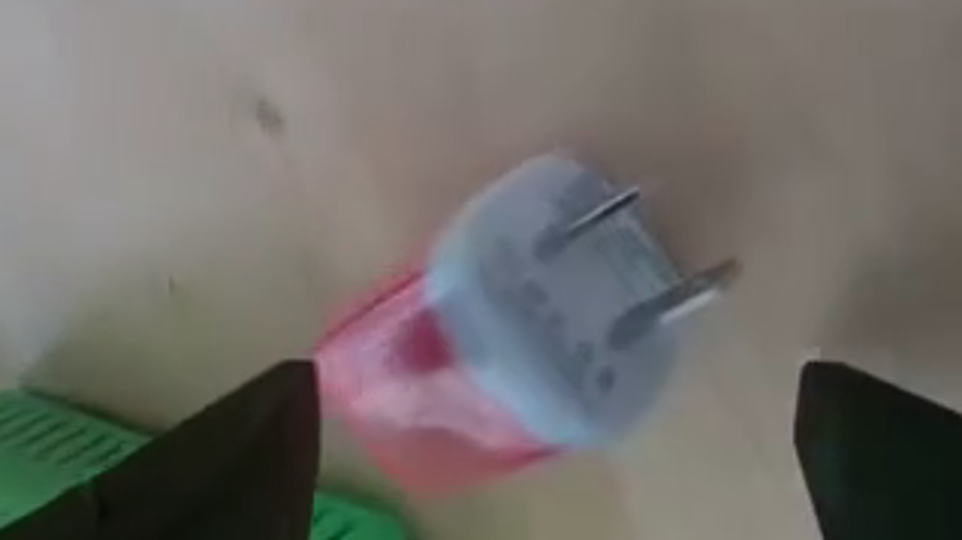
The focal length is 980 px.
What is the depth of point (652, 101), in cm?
10.8
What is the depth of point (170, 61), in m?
0.149
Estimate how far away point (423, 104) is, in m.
0.126
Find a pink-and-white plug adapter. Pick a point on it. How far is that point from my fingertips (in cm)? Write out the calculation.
Where the fingertips would meet: pixel (556, 396), depth ≈ 11.0 cm
Pink-and-white plug adapter: pixel (535, 321), depth ≈ 10.3 cm
Forward = object depth - fingertip depth = 10.3 - 11.0 = -0.7 cm
Right of the fingertips ≈ -0.3 cm
Down from the fingertips ≈ -0.9 cm
Total distance = sqrt(forward^2 + right^2 + down^2) = sqrt((-0.7)^2 + (-0.3)^2 + (-0.9)^2) = 1.2 cm
